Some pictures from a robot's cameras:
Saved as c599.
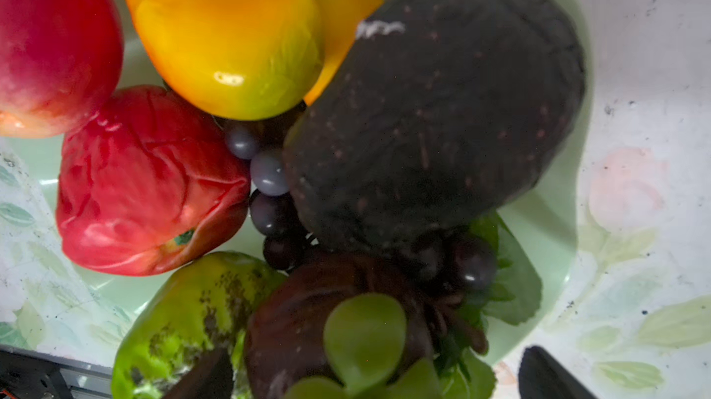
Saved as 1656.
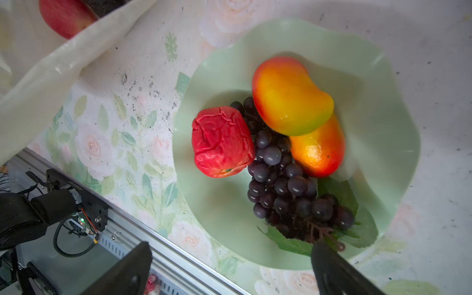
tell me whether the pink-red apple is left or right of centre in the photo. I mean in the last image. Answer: Left
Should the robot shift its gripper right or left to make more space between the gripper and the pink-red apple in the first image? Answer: Right
